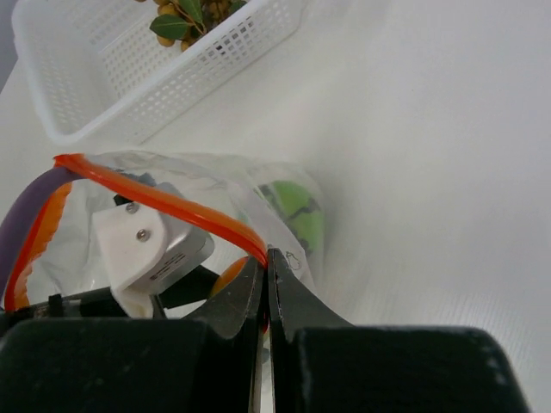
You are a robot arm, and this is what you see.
Farther one, point (510, 257) or point (306, 181)?
point (306, 181)
If you stretched a string from point (510, 257) straight to point (185, 85), how long would it be (cm)?
37.4 centimetres
what depth is point (411, 119) at
Measure in cm.
35.4 centimetres
Can you tell how far point (161, 216) is from the camera (cm)?
15.4 centimetres
Depth of point (315, 200) from the viewer (cm)?
36.3 centimetres
need distance point (315, 200) to point (306, 181)
Measure in cm.
2.5 centimetres
As seen in the photo, which lies farther from the camera: point (278, 265) or point (185, 85)?
point (185, 85)
